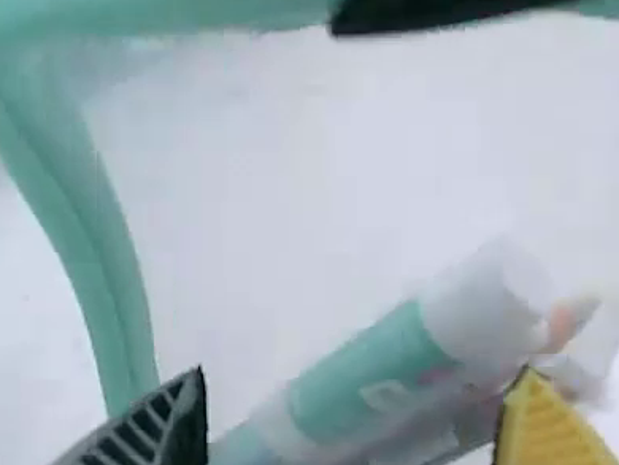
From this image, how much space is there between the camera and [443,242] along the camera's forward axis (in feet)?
1.184

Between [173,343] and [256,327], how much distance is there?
1.59 inches

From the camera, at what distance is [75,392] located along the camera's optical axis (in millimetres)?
327

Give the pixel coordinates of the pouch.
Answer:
(359, 173)

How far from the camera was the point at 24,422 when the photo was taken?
1.047 feet

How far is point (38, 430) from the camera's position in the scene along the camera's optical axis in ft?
1.031

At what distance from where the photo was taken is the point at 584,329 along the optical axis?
0.311 meters

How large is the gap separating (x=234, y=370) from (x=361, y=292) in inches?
2.83

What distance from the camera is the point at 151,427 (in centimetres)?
11.4

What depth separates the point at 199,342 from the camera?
0.337 metres

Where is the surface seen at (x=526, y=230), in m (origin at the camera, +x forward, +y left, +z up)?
(0.358, -0.104, 0.001)

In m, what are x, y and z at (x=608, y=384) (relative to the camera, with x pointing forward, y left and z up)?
(0.288, -0.115, -0.059)

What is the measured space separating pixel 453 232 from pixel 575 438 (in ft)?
0.838

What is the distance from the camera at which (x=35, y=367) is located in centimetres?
34.3
